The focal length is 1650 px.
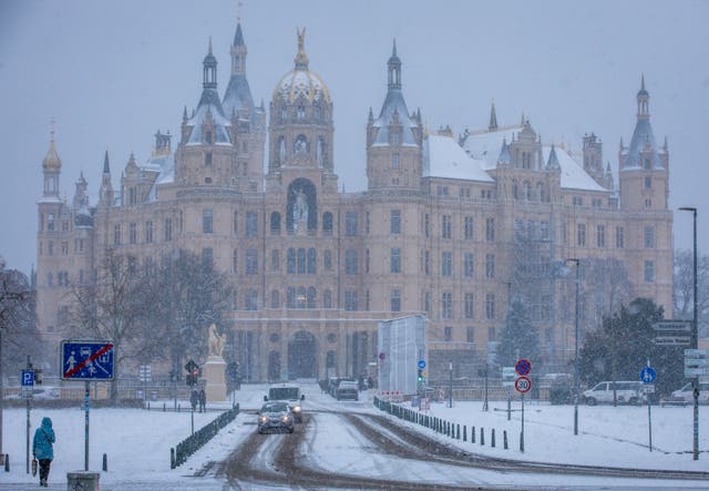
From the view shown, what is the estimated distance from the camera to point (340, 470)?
45094 mm

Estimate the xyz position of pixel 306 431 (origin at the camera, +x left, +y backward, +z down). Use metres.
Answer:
(1.94, -66.25, 7.49)

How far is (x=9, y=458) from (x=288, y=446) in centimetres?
1067

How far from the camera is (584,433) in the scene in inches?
2520

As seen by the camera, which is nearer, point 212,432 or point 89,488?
point 89,488

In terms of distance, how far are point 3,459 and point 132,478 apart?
7390mm

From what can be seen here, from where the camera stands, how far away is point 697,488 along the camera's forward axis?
39.7m

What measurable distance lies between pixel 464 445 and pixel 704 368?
34.1 feet

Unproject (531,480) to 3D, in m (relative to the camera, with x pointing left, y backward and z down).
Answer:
(-4.51, -42.00, 5.99)

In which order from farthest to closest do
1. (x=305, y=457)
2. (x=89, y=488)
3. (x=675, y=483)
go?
(x=305, y=457) > (x=675, y=483) > (x=89, y=488)

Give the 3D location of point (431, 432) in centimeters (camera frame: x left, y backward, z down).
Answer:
(-305, -6512, 741)

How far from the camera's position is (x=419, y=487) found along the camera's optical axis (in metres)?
39.6

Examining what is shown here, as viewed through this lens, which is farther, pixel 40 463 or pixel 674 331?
pixel 674 331

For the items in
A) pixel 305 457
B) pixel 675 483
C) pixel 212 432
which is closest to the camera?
pixel 675 483

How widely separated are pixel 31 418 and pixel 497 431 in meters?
22.1

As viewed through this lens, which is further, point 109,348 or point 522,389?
point 522,389

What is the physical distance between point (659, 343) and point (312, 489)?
16.2 m

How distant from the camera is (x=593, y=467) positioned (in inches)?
1841

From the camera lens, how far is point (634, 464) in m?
47.7

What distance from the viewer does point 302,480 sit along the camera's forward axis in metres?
42.0

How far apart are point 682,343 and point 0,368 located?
20.7 m

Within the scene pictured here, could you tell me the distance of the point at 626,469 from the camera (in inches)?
1812

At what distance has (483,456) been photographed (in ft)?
170
